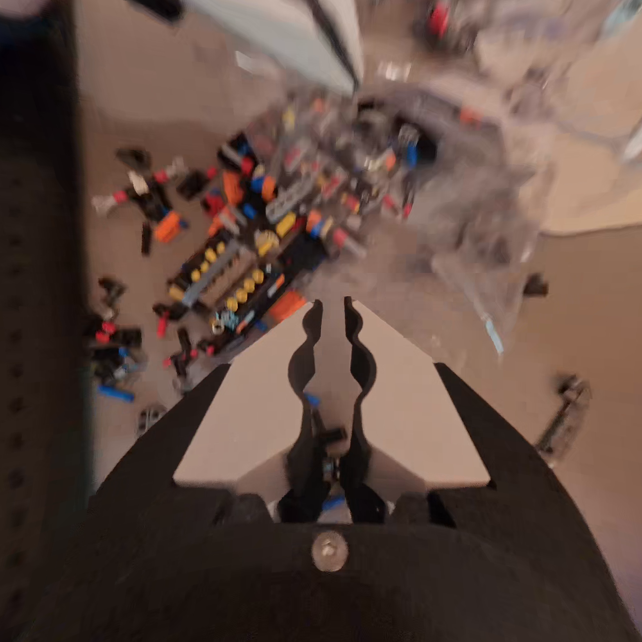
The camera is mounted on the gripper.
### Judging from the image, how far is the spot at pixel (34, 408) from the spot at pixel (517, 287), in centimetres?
33.1 cm.

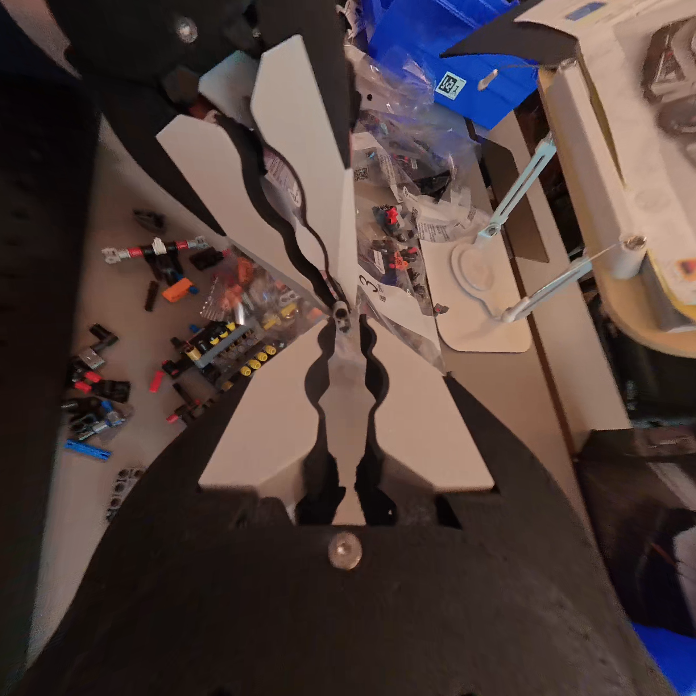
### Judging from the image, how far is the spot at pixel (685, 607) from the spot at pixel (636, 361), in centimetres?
97.5 cm.

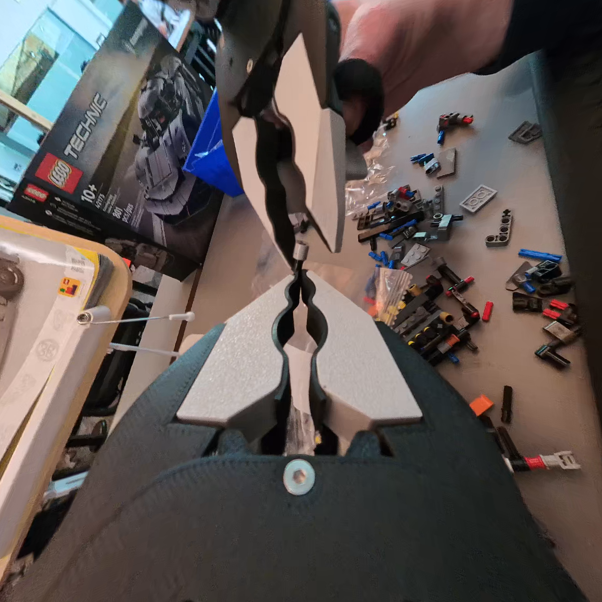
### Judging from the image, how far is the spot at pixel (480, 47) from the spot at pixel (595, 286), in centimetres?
18.8 cm.

